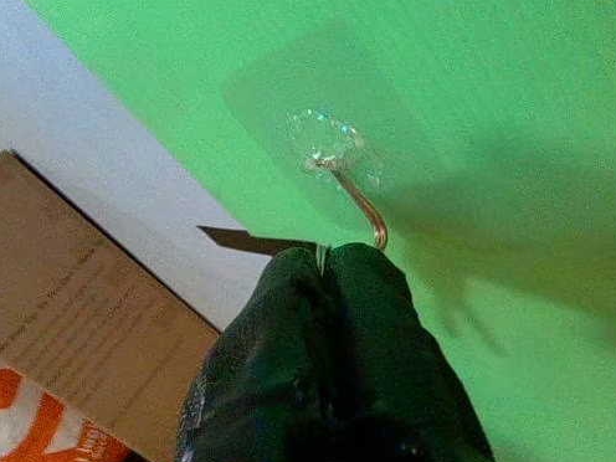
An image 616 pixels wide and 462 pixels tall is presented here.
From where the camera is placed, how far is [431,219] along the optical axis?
107 millimetres

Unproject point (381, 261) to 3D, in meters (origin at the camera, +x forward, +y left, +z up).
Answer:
(0.095, -0.014, -0.006)

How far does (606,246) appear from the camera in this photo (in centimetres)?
8.4

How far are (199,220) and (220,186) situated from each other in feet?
0.243

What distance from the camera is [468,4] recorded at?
0.215ft

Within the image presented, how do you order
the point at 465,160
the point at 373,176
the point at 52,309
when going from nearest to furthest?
1. the point at 465,160
2. the point at 373,176
3. the point at 52,309

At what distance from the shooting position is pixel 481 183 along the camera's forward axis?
0.294 ft

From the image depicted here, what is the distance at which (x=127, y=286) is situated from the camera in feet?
1.779

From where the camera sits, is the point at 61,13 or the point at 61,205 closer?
the point at 61,13

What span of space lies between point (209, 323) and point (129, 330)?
0.092 metres

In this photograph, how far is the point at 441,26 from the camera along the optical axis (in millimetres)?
71

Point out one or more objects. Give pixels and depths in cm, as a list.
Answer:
- hook [357, 200]: 11.7 cm

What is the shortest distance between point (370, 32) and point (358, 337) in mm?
47

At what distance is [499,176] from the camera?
0.086m

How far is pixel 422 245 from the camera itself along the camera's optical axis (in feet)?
0.383

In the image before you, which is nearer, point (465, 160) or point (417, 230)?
point (465, 160)

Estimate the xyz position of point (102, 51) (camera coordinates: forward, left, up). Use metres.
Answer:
(0.149, 0.064, 0.056)
